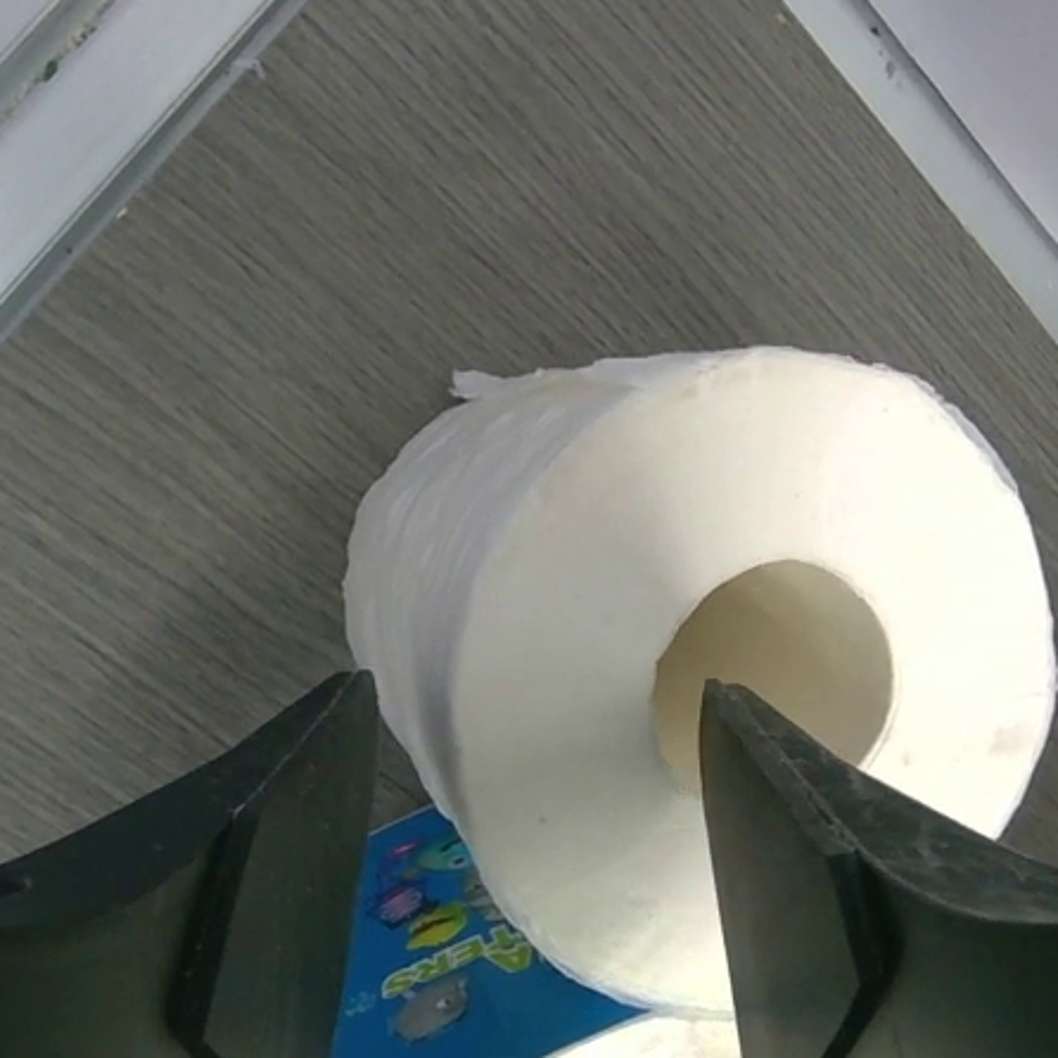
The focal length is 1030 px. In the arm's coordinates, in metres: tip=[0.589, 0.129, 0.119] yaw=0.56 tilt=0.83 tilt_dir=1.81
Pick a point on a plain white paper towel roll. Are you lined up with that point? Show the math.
Plain white paper towel roll: at (653, 523)
Going straight down, the gripper lands at: (531, 697)
Offset right in the picture ≈ 0.014 m
Offset up in the picture ≈ 0.026 m
Picture right, in the arm's axes = (cos(yaw), sin(yaw)) = (cos(0.56), sin(0.56)) = (0.847, 0.531)
Picture up, in the arm's axes = (-sin(yaw), cos(yaw)) = (-0.531, 0.847)
Move = offset right × picture right + offset up × picture up = 0.014 × (0.847, 0.531) + 0.026 × (-0.531, 0.847) = (-0.002, 0.029) m
Target = tip + move = (0.589, 0.129) + (-0.002, 0.029) = (0.587, 0.158) m
Length of the move = √((-0.002)² + 0.029²) = 0.029 m
Lined up (within 0.02 m)? 0.029 ≥ 0.02, so no
